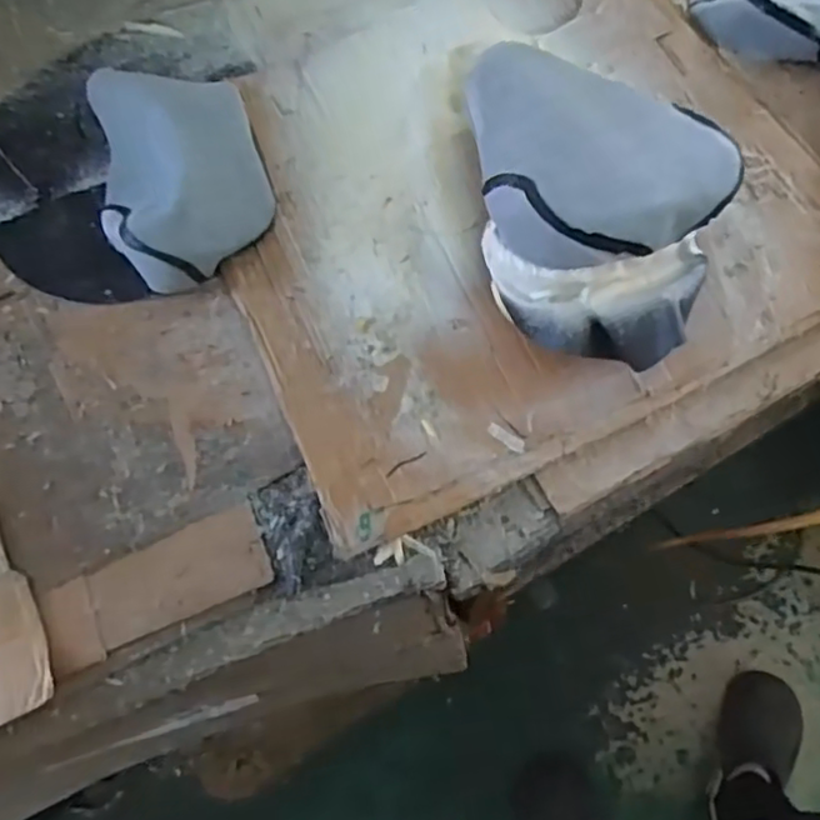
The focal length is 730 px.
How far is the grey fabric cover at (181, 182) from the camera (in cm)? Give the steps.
Edges: (166, 76), (166, 294)
Real size: about 22.9 cm
Apparent size = 294 - 76 = 218 px
Depth = focal length * real size / apparent size = 730 * 22.9 / 218 = 76.7 cm
